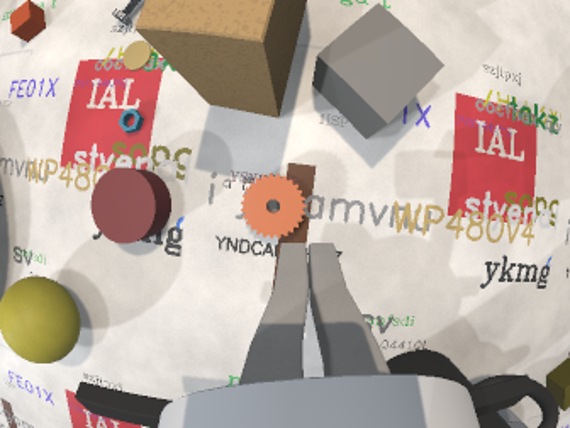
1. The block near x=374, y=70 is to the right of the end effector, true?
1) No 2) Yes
2
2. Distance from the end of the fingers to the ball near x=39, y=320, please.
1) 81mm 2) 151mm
2
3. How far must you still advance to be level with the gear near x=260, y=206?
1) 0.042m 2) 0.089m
1
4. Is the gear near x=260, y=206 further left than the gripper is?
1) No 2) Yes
2
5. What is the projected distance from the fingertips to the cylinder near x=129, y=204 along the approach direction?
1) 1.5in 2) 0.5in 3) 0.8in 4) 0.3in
1
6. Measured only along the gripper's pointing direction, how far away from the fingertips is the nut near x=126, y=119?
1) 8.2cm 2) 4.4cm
1
